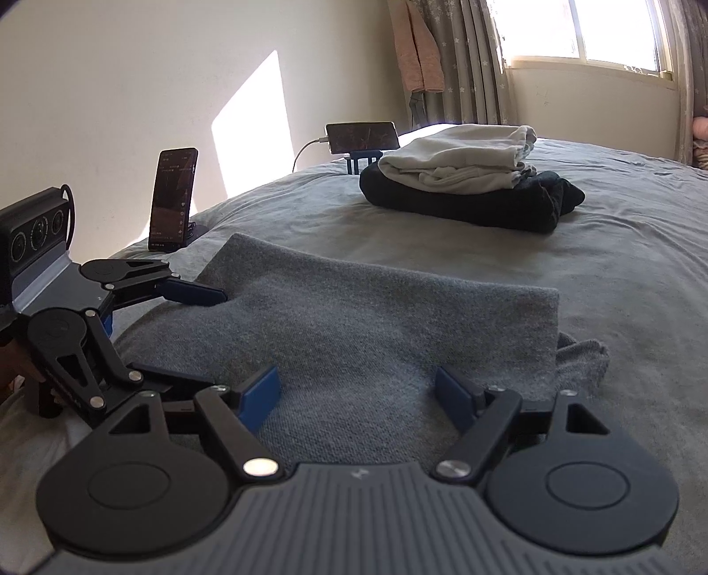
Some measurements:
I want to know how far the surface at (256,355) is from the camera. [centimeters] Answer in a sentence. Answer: From where the picture was taken, the surface at (256,355) is about 17.0 centimeters away.
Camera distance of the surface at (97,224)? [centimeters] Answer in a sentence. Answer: The camera's distance to the surface at (97,224) comes out to 85.2 centimeters.
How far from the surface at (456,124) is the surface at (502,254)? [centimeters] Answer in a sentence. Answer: The estimated distance from the surface at (456,124) to the surface at (502,254) is 222.1 centimeters.
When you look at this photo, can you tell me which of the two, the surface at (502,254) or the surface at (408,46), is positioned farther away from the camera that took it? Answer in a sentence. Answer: As for the surface at (502,254) and the surface at (408,46), the farther away is the surface at (408,46).
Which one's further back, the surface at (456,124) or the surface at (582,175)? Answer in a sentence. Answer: Checking the surface at (456,124) against the surface at (582,175), the farther from the camera turns out to be the surface at (456,124).
